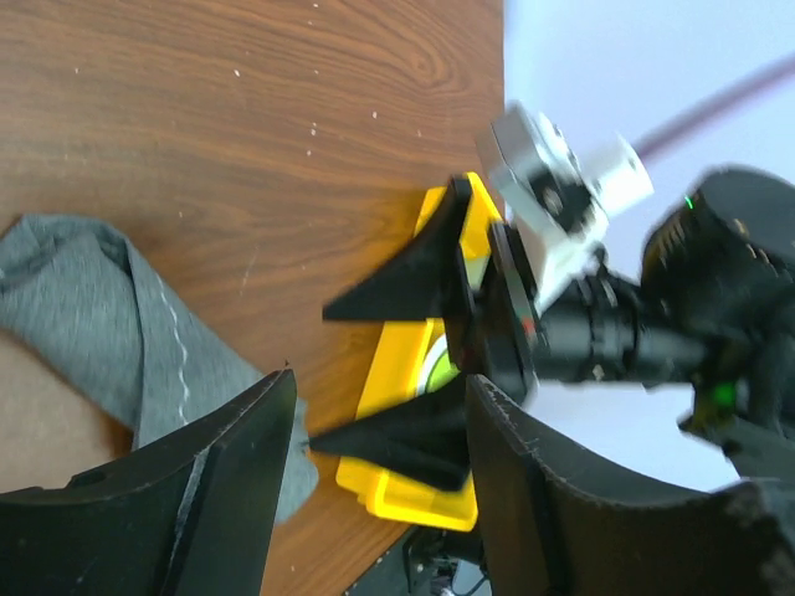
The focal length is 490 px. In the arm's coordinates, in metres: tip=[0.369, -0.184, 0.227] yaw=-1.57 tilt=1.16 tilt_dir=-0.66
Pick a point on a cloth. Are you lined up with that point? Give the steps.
Cloth: at (83, 298)
Spot straight below the gripper: (103, 340)
Offset right in the picture ~ -0.010 m
Offset up in the picture ~ 0.021 m
Picture right, in the arm's axes = (cos(yaw), sin(yaw)) = (cos(-1.57), sin(-1.57)) = (0.001, -1.000)
Picture up, in the arm's axes = (-sin(yaw), cos(yaw)) = (1.000, 0.001)
Move = offset right * picture right + offset up * picture up = -0.010 * (0.001, -1.000) + 0.021 * (1.000, 0.001) = (0.021, 0.010) m
New position = tip + move = (0.369, -0.184) + (0.021, 0.010) = (0.390, -0.174) m
Distance to move = sqrt(0.021**2 + 0.010**2) = 0.023 m
Lined up (within 0.02 m)? 0.023 >= 0.02, so no
